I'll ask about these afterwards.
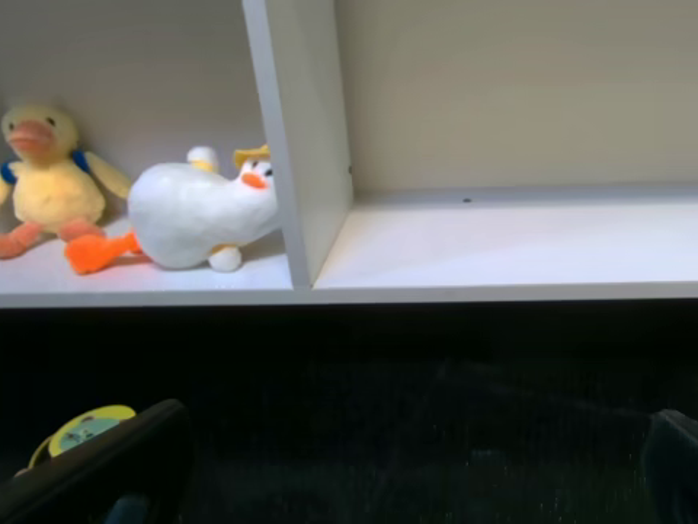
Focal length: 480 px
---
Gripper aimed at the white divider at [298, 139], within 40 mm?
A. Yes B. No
B. No
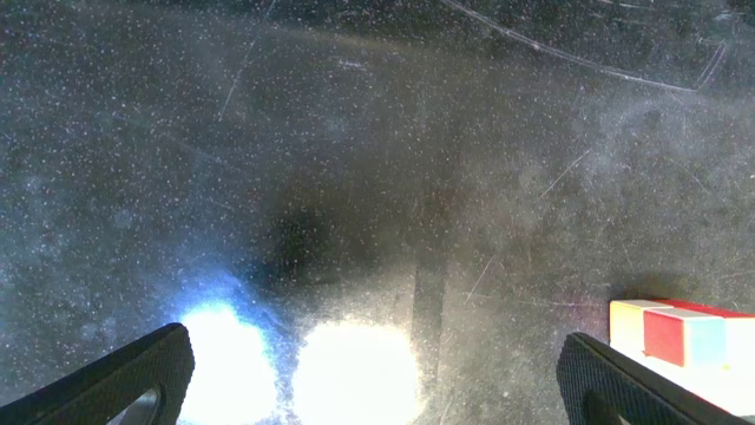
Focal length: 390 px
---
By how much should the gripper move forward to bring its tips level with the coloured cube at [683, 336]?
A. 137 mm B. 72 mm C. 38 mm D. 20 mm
B. 72 mm
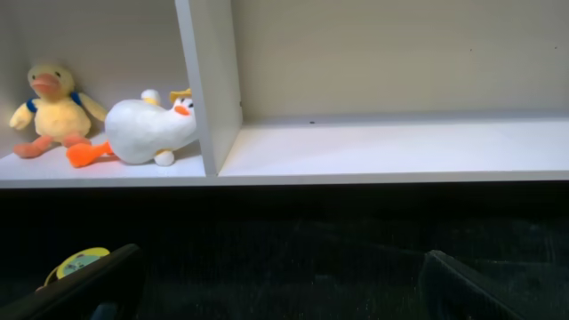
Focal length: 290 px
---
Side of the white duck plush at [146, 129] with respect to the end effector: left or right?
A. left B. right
A. left
